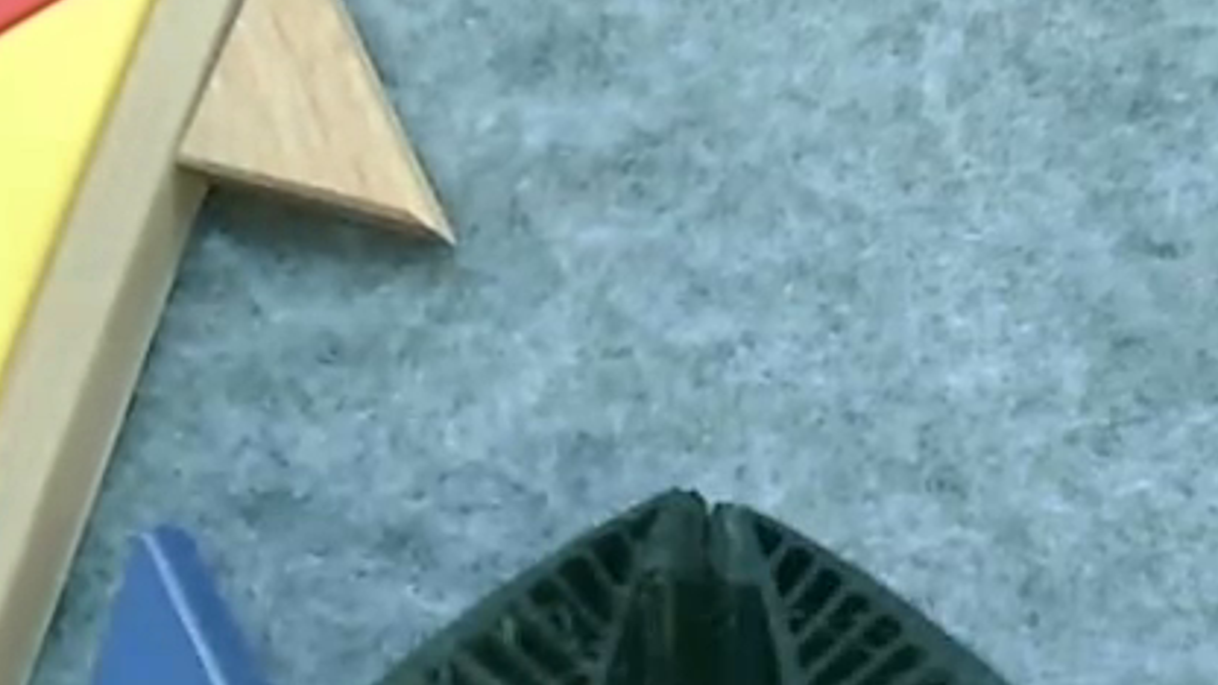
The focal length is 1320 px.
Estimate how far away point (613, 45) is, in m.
0.162
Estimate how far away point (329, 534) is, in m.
0.150
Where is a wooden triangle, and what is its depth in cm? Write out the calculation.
Position in the image: (294, 118)
Opposite edges: (185, 165), (376, 74)
Apparent span = sqrt((376 - 185)**2 + (165 - 74)**2) = 212 px
True span ~ 2.4 cm
Depth = focal length * true span / apparent span = 1320 * 2.4 / 212 = 14.9 cm
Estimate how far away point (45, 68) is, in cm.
16.0
